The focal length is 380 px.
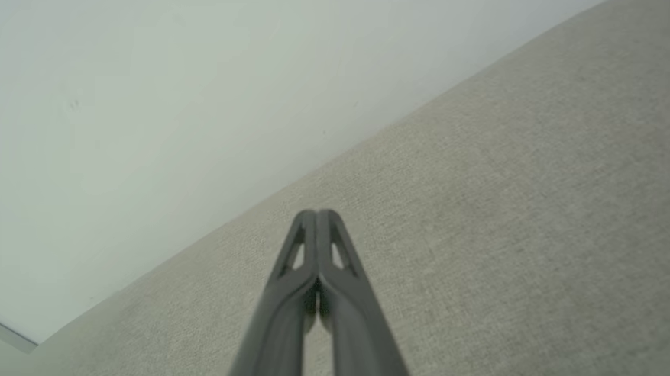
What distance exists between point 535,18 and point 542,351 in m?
0.56

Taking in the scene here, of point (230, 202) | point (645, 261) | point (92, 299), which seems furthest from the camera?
point (92, 299)

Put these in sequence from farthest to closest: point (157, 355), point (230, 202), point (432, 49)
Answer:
1. point (230, 202)
2. point (432, 49)
3. point (157, 355)

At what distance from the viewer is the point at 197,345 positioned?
31.0 cm

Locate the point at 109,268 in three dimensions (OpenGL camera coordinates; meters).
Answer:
(-0.496, -0.177, -0.787)

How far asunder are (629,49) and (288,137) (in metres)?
0.47

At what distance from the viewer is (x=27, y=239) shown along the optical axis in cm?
73.8

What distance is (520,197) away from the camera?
0.24 m

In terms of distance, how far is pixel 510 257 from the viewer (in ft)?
0.70

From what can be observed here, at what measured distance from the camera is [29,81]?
576 millimetres

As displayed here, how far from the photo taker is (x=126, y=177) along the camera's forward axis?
0.67m

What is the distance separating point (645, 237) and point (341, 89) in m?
0.49

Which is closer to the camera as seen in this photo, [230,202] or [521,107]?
[521,107]

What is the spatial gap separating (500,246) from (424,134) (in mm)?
175

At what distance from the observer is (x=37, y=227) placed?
0.72 metres

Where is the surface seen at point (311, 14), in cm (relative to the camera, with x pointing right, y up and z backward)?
(-3.5, 25.4, -55.4)

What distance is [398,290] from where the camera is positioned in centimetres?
23.8

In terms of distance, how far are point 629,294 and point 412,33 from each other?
1.618 feet

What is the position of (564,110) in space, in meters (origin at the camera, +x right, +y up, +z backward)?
(0.167, 0.056, -0.281)

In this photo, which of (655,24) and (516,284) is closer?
(516,284)

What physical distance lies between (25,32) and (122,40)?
0.15 metres

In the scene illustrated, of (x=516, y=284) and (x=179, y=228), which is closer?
(x=516, y=284)

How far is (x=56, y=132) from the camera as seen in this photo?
24.50 inches
